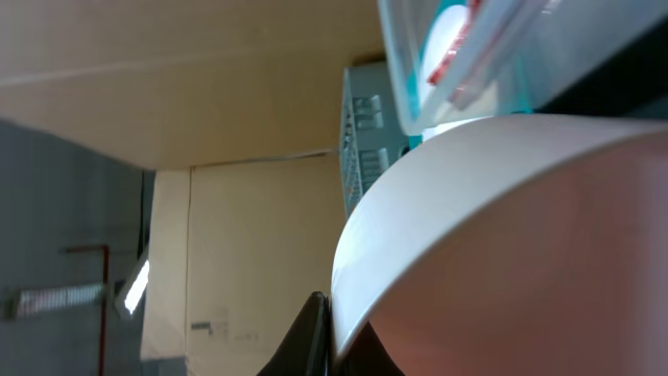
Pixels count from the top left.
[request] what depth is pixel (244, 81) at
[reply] approx. 64.1 centimeters
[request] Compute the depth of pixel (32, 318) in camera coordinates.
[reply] approx. 268.9 centimeters
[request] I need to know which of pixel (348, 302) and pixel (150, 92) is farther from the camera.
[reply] pixel (150, 92)
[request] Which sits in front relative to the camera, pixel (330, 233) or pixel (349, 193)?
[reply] pixel (349, 193)
